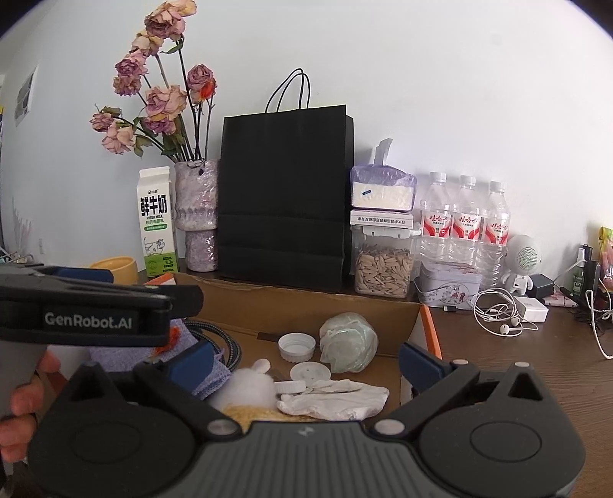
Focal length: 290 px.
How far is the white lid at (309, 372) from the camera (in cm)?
29.0
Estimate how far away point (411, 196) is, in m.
0.42
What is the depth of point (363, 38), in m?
0.45
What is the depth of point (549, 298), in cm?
44.2
